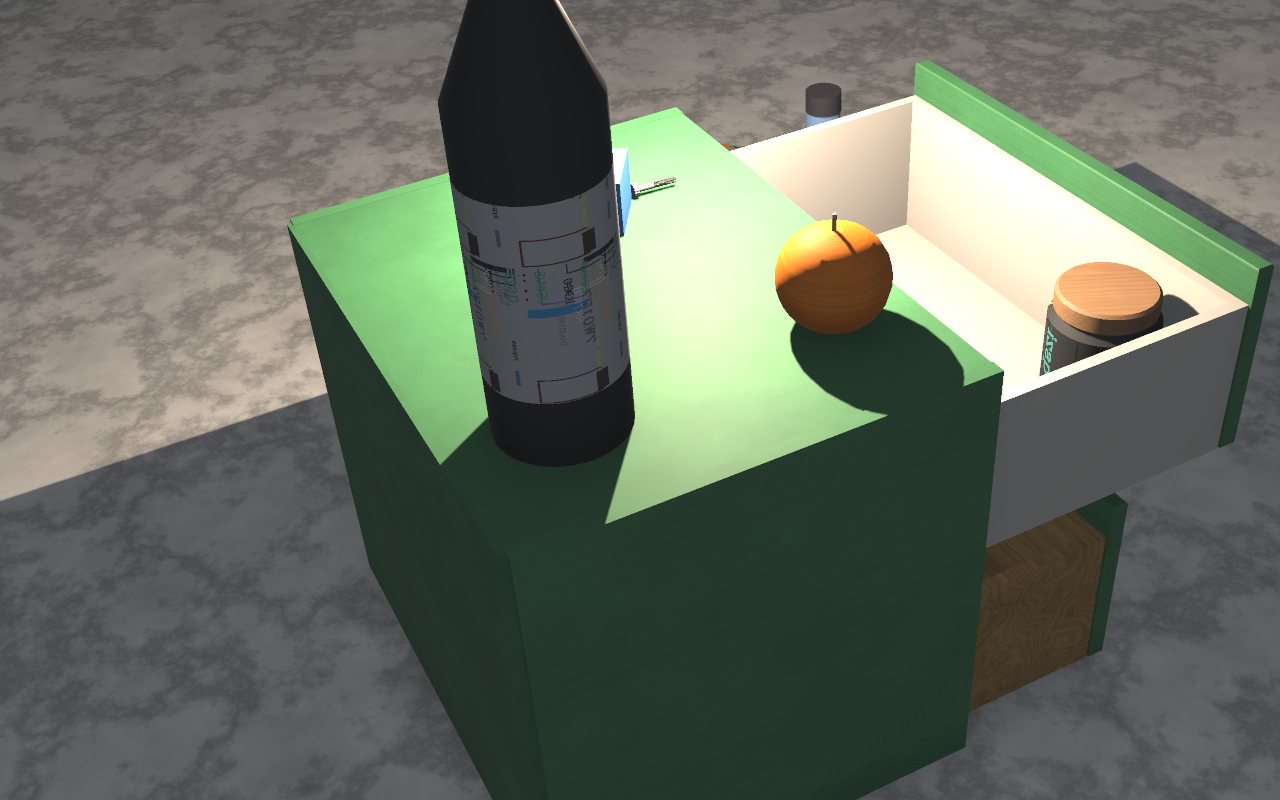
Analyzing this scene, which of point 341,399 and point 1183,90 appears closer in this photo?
point 341,399

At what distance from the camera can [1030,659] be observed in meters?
0.980

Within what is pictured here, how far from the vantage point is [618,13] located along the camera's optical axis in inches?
77.37

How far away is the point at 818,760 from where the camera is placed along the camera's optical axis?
35.37 inches

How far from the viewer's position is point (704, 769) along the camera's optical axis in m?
0.850

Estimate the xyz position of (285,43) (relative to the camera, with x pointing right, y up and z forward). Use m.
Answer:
(-0.469, 0.471, 1.958)

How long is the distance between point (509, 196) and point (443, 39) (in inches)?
53.26

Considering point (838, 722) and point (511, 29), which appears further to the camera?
point (838, 722)

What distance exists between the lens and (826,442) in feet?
2.459

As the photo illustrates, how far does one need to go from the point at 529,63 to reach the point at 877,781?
535 mm

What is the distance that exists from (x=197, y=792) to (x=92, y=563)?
0.875ft

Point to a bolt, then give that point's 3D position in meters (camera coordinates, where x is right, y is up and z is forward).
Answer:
(648, 186), at (0.005, 0.138, 0.955)

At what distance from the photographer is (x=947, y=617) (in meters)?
0.881

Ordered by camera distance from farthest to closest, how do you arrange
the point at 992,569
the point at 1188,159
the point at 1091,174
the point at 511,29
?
the point at 1188,159 > the point at 992,569 > the point at 1091,174 > the point at 511,29

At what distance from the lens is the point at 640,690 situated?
78.6cm

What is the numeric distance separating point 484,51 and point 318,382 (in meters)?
0.761

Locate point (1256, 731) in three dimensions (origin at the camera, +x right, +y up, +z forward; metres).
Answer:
(0.401, -0.216, 0.963)

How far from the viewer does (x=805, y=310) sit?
79.5 cm
